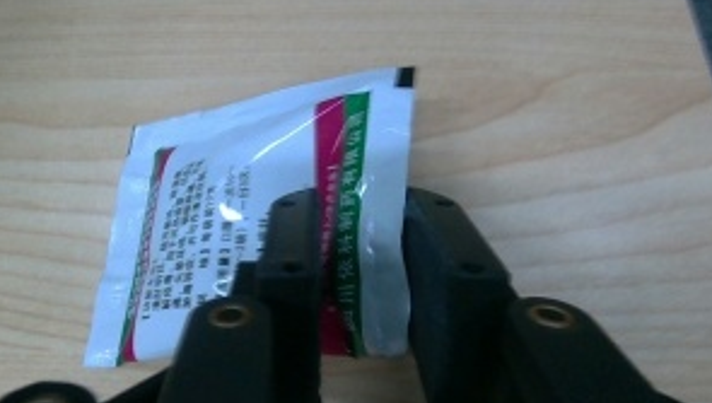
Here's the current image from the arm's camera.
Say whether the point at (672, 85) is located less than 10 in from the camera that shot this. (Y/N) Y
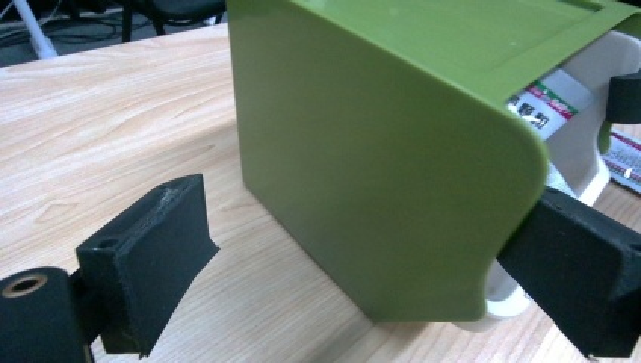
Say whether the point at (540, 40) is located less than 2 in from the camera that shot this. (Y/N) N
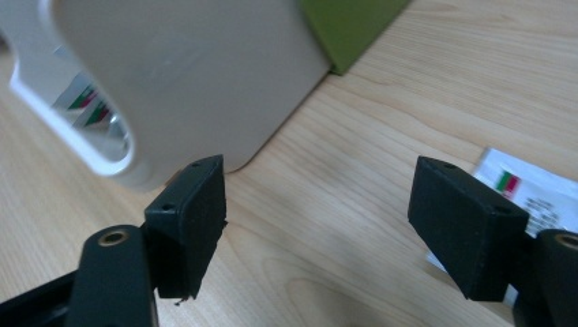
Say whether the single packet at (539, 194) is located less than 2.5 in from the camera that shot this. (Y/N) N
